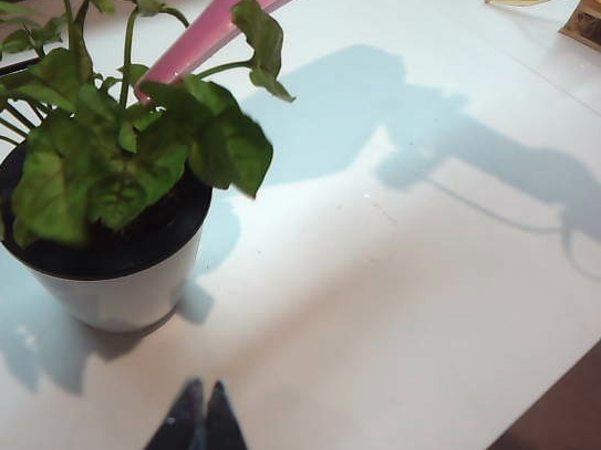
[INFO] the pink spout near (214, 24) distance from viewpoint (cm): 29.4
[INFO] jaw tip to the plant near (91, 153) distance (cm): 15.3
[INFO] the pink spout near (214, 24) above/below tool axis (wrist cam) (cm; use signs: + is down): -2.6
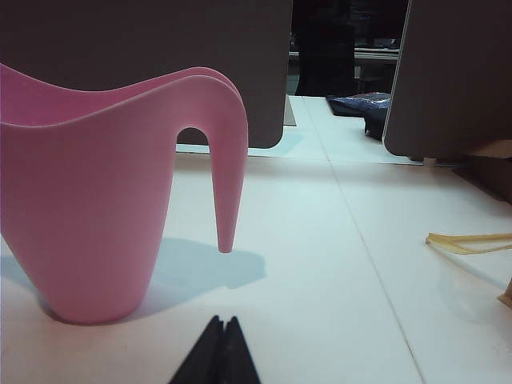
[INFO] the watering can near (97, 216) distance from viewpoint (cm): 24.9
